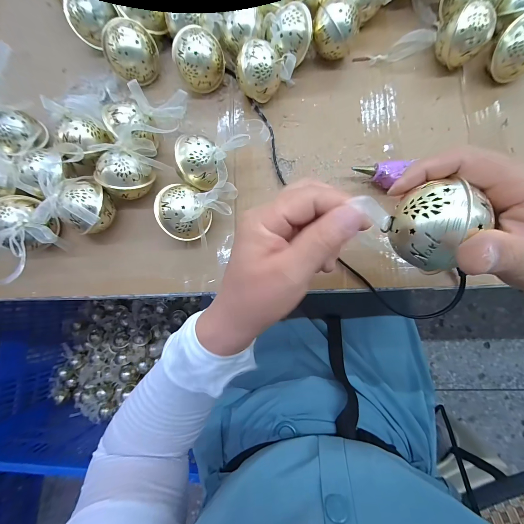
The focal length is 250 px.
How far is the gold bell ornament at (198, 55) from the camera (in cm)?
29.9
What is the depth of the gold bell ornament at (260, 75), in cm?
29.3
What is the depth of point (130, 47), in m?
0.276
